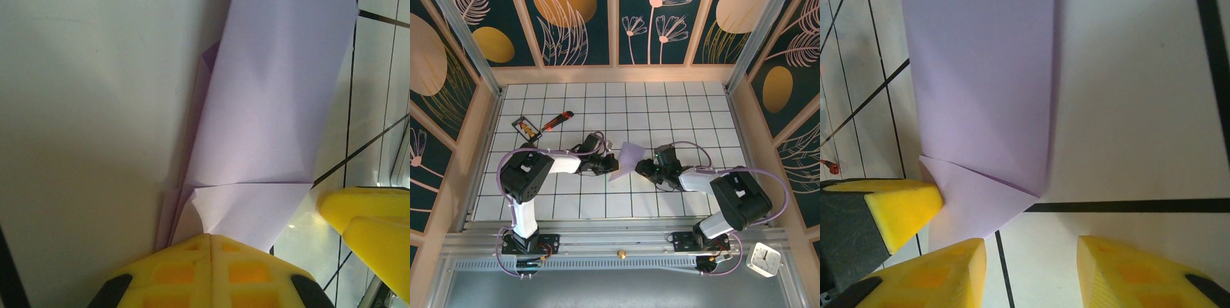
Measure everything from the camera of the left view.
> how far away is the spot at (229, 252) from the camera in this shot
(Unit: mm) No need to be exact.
77 millimeters.
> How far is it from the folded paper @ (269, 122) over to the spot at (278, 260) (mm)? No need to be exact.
58 millimeters.
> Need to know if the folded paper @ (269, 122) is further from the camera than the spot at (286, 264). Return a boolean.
True
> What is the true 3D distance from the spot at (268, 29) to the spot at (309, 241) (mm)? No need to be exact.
132 millimeters.
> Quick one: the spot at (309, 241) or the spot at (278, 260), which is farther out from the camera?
The spot at (309, 241).
